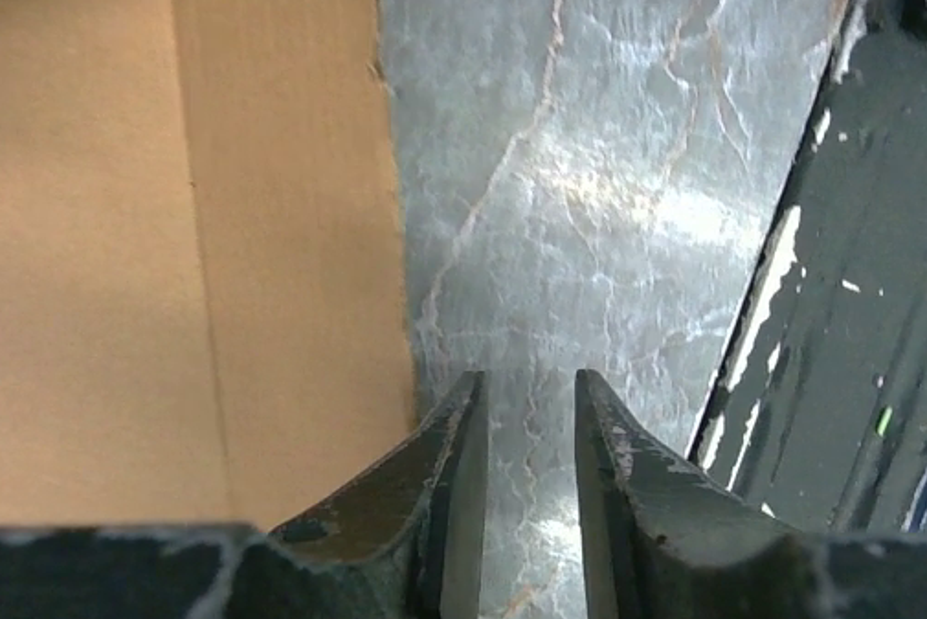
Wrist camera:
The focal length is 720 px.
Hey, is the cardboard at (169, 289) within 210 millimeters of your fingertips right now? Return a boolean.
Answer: True
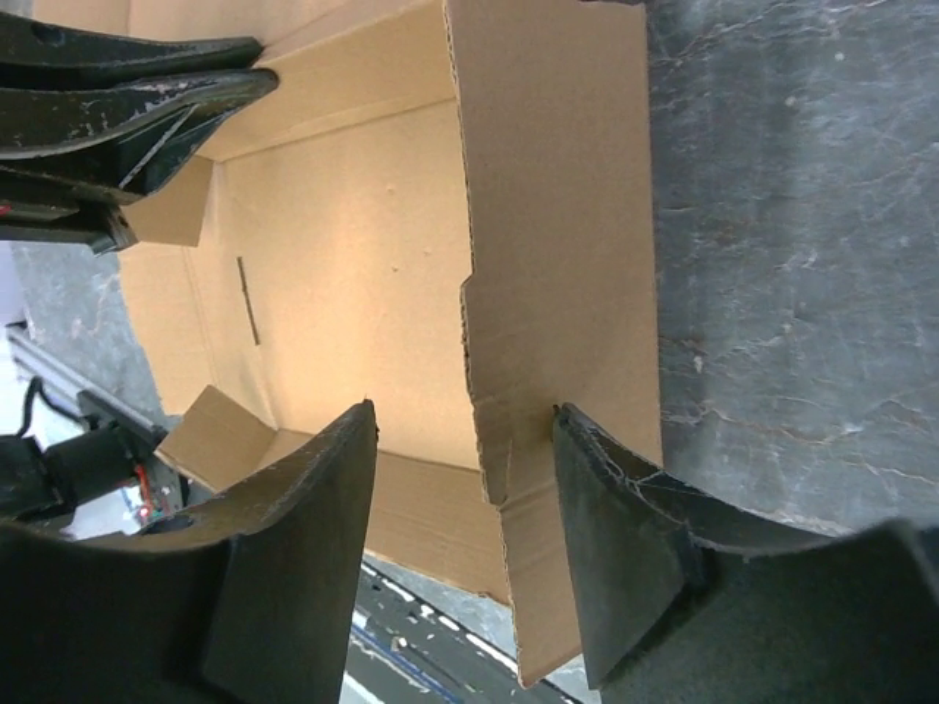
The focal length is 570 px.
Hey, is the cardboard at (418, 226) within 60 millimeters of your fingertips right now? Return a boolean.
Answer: False
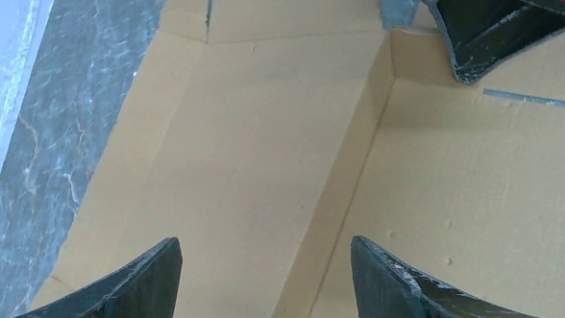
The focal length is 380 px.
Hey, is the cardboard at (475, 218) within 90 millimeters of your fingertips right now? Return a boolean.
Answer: False
